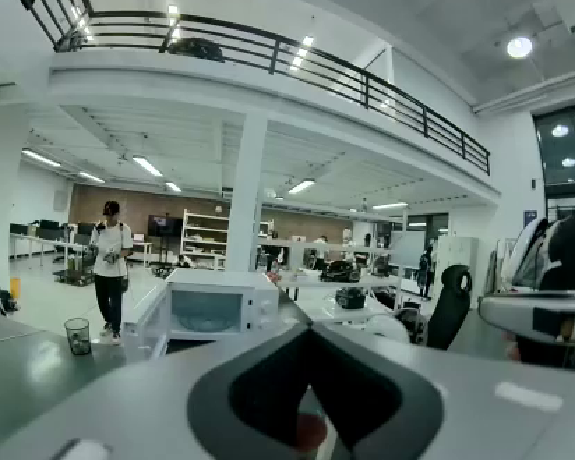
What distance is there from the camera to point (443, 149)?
2.43 meters

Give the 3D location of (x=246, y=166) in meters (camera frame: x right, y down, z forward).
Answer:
(-0.363, -0.552, 1.783)

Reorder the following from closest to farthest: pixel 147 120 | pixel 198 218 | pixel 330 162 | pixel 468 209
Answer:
pixel 147 120 → pixel 330 162 → pixel 468 209 → pixel 198 218

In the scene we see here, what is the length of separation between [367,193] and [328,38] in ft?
12.01

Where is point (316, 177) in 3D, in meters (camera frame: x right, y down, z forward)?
(0.525, -0.982, 3.823)

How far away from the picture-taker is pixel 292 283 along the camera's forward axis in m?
2.00

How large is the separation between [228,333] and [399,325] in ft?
2.56

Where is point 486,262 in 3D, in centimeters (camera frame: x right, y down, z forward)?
(430.4, 74.5, 342.2)

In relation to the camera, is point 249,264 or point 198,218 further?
point 198,218

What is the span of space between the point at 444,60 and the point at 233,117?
429.3cm

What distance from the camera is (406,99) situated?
2585mm

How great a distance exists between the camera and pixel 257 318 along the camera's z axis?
75.5 cm

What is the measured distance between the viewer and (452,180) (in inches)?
103.36

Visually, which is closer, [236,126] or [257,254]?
[257,254]

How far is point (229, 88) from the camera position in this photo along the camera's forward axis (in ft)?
5.57

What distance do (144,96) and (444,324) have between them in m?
2.81

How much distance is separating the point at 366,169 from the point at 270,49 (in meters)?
2.37

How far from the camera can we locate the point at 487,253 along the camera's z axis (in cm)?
342.5

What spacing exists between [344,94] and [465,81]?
3475 mm

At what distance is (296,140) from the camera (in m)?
2.69

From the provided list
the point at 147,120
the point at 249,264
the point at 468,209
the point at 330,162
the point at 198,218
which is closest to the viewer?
the point at 249,264

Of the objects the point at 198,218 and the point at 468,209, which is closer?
the point at 468,209

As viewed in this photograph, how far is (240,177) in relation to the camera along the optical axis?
177.4 cm
